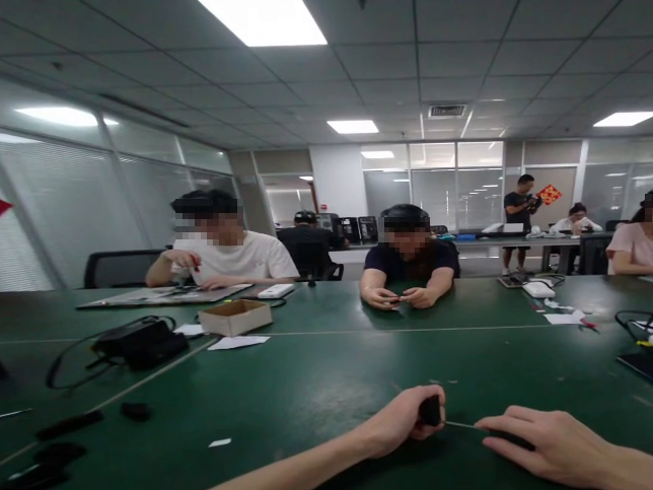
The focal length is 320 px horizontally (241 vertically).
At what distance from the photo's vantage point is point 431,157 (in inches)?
253.91

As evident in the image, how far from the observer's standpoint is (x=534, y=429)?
0.746ft

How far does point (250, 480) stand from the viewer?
0.855ft

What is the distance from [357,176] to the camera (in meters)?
5.84

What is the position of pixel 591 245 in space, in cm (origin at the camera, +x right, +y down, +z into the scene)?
(242.2, -6.4, 243.4)

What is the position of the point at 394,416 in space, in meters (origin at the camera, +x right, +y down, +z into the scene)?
(0.061, 0.235, 0.289)

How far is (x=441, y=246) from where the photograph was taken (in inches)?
52.49

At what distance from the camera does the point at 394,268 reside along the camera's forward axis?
4.225ft

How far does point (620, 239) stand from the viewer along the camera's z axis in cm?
117.7

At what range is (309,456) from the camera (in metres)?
0.27

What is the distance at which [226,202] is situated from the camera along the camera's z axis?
1483mm

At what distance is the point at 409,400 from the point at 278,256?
141.4cm

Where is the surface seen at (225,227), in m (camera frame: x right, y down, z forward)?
(-0.370, -0.074, 1.478)
